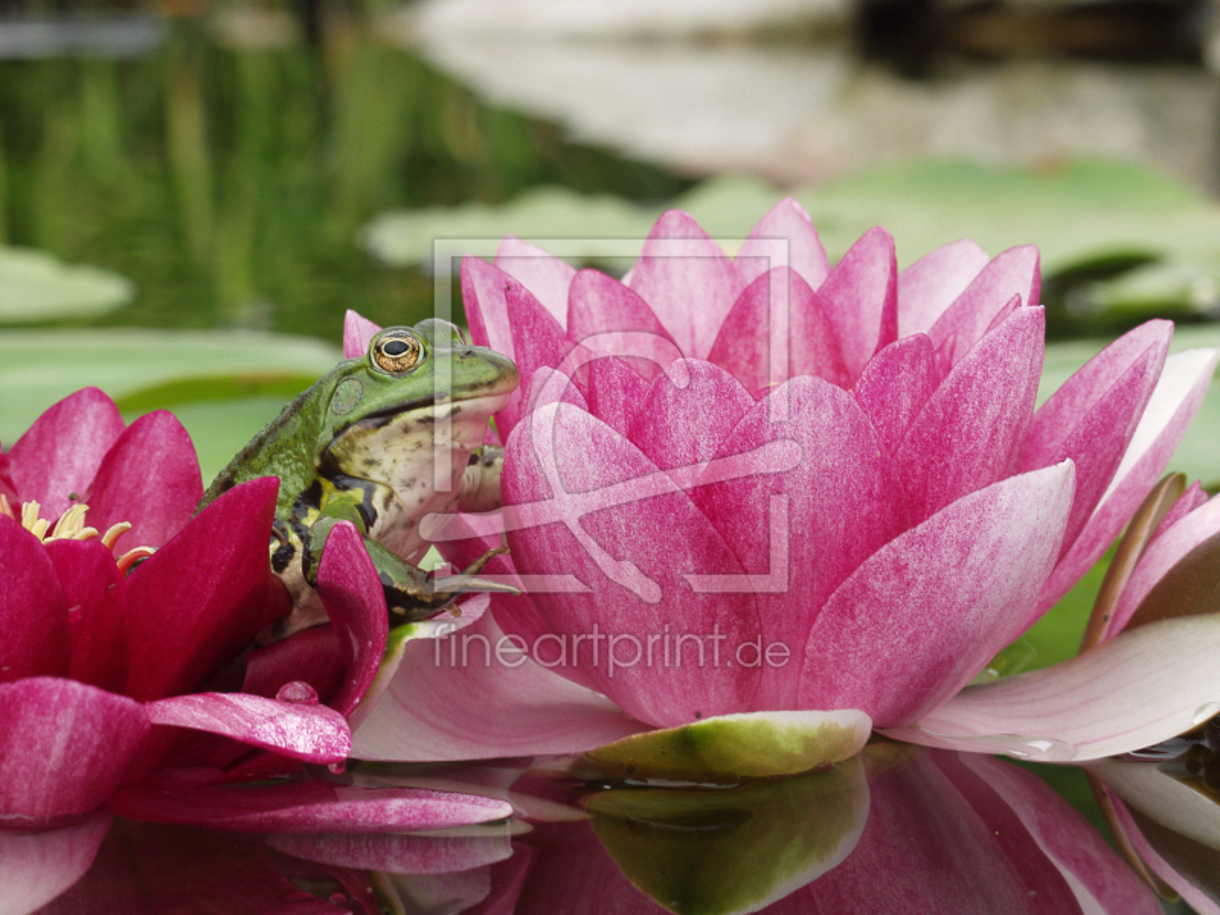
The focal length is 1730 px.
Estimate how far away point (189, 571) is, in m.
0.213
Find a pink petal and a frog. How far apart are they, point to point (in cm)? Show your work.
Pink petal: at (310, 809), depth: about 21.4 cm
Frog: at (383, 465), depth: about 24.6 cm
Gap across the image: about 4.3 cm
Depth gap = 24.6 - 21.4 = 3.2 cm
Total distance = sqrt(gap across the image^2 + depth gap^2) = sqrt(4.3^2 + 3.2^2) = 5.4 cm
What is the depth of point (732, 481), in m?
0.217
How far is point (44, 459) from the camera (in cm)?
25.4
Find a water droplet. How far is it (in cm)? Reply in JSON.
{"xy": [1043, 751], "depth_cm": 22.7}
